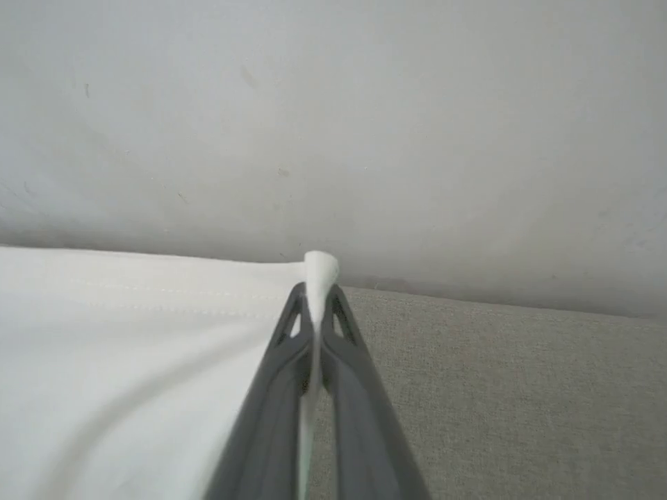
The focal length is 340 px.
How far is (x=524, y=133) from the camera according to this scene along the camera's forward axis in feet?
0.744

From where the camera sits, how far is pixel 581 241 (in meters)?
0.302

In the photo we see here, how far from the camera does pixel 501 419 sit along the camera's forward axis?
8.94 inches

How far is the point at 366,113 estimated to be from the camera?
23.2 centimetres

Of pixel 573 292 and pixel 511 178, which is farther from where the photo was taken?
pixel 573 292

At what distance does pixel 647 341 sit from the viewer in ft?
0.895

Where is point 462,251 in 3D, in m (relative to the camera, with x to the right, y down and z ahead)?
(0.125, 0.001, 0.342)

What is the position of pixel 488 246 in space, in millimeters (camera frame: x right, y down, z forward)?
(145, -3, 330)

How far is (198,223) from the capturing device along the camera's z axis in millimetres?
384

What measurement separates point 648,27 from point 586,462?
0.794 ft

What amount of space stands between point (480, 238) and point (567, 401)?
144 mm

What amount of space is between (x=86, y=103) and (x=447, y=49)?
270mm

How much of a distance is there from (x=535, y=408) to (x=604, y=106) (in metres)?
0.193

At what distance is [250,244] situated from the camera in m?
0.401

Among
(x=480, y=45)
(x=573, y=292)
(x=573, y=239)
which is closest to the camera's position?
(x=480, y=45)

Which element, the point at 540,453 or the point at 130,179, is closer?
the point at 540,453

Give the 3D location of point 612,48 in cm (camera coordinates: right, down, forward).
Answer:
(14.3, -10.4, 17.6)

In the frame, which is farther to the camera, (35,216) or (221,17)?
(35,216)

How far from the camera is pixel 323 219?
1.109 ft

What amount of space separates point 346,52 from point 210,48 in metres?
0.085

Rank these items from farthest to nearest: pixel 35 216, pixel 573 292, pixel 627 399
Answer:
pixel 35 216 > pixel 573 292 > pixel 627 399

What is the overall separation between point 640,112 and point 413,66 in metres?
0.136

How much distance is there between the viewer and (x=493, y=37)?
7.14 inches
